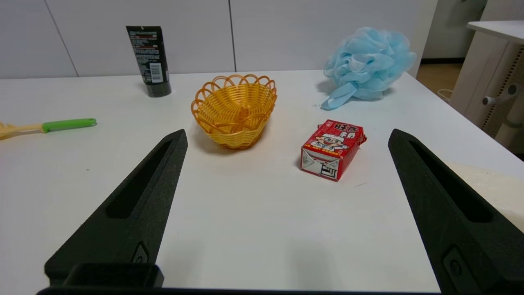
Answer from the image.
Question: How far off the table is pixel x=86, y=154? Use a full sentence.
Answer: Pixel x=86, y=154 is 0.0 cm above the table.

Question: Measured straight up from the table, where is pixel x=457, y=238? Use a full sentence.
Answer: Relative to the table, the height of pixel x=457, y=238 is 14.0 cm.

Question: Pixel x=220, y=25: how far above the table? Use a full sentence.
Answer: Relative to the table, the height of pixel x=220, y=25 is 10.8 cm.

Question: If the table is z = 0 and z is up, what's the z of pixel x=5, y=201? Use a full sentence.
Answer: Measured up from the table, pixel x=5, y=201 is at 0.0 cm.

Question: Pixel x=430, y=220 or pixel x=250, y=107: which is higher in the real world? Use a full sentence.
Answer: The one that's higher is pixel x=430, y=220.

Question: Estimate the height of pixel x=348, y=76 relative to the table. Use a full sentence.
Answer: Pixel x=348, y=76 is 4.9 cm above the table.

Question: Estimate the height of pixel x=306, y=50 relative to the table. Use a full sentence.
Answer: Measured up from the table, pixel x=306, y=50 is at 4.8 cm.

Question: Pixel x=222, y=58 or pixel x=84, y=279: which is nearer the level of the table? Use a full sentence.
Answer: Of pixel x=222, y=58 and pixel x=84, y=279, pixel x=222, y=58 is lower.

